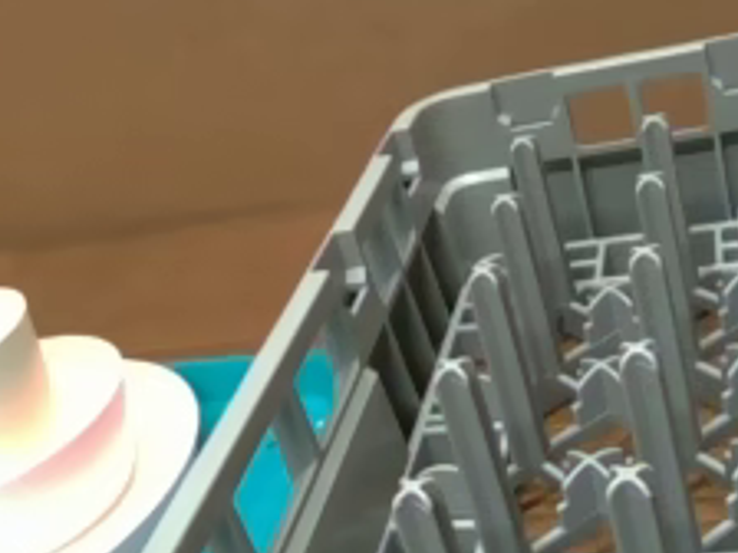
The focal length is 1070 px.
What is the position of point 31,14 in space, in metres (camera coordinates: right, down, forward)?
(-0.223, -0.174, 0.702)

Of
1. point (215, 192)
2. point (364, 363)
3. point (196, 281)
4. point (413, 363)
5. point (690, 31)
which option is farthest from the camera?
point (215, 192)

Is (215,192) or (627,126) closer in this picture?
(627,126)

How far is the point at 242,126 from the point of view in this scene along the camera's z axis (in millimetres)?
694

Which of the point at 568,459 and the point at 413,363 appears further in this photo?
the point at 413,363

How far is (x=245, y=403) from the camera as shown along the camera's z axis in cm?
30.7

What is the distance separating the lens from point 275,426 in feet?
1.052

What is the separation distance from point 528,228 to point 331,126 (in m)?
0.251

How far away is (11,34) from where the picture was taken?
0.715m

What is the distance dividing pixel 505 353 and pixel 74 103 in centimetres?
45.9

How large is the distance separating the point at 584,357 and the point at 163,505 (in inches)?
6.99

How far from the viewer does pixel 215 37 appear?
0.666 meters

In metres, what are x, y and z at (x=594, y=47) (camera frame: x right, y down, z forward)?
(0.126, -0.128, 0.592)

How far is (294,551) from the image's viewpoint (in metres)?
0.310

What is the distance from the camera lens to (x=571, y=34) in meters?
0.593

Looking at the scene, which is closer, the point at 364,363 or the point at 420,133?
the point at 364,363

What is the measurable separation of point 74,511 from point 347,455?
0.126 meters

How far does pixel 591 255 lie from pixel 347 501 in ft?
0.656

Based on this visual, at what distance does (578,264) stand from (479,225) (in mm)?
49

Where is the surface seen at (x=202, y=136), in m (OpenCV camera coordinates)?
(-0.110, -0.093, 0.709)

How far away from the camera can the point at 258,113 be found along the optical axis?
68.5 centimetres

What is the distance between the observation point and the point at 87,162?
0.753m

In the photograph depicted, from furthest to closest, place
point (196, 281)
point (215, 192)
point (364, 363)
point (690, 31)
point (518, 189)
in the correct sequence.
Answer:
point (215, 192) → point (196, 281) → point (690, 31) → point (518, 189) → point (364, 363)
